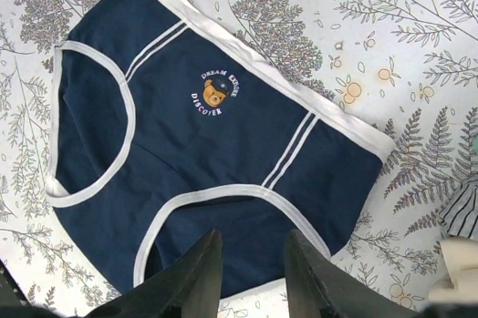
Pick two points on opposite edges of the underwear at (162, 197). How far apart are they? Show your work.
True size ≈ 21.8 cm
Opposite edges: (106, 278), (262, 58)
Size in pixels = √((262 − 106)² + (278 − 58)²) = 270 px
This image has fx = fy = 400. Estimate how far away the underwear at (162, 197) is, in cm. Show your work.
Distance = focal length × true size / size in pixels = 400 × 21.8 / 270 = 32.3 cm
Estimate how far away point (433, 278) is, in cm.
27.4
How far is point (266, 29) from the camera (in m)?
0.316
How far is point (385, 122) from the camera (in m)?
0.289
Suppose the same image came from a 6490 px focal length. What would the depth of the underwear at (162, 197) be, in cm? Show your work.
Distance = focal length × true size / size in pixels = 6490 × 21.8 / 270 = 524.0 cm
